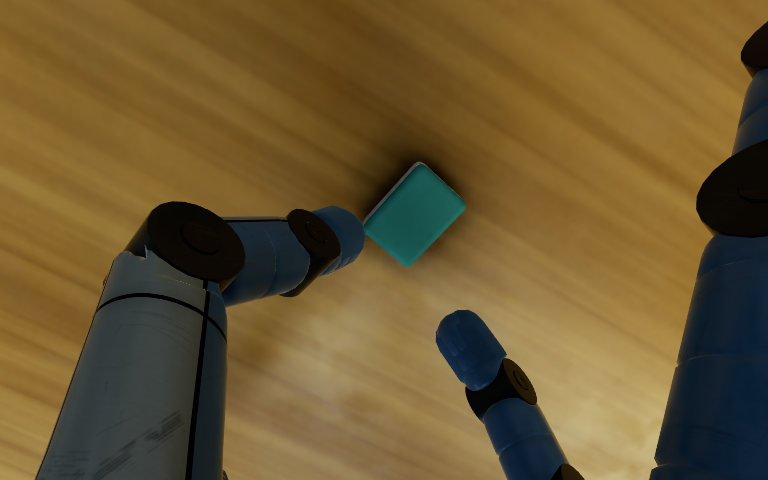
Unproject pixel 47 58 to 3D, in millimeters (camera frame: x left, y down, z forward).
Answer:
(129, -70, 161)

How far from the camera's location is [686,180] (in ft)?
0.580

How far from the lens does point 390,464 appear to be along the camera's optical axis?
21.8 cm

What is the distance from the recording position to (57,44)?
0.524 ft

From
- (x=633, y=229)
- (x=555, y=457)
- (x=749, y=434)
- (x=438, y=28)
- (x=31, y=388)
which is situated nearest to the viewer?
(x=749, y=434)

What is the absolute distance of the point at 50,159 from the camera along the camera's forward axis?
172 mm

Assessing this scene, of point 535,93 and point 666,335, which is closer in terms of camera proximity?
point 535,93

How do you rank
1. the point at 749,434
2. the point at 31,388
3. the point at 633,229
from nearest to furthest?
the point at 749,434 < the point at 633,229 < the point at 31,388

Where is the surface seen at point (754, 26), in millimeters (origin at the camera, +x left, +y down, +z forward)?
(-142, -82, 160)

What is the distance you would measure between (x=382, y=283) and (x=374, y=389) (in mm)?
56

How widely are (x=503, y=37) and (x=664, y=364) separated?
0.170 m

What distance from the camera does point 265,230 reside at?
0.088m

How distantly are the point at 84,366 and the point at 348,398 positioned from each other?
16.7cm

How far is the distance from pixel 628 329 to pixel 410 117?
0.142 m

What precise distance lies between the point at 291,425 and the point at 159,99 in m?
0.161

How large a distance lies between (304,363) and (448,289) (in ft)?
0.254

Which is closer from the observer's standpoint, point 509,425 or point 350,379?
point 509,425

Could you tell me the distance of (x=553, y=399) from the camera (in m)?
0.208

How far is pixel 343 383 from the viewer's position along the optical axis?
204 millimetres

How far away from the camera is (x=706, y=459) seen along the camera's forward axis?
4.0cm

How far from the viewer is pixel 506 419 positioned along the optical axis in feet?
0.402

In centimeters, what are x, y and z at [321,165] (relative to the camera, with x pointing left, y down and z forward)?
(2.6, -3.1, 17.4)
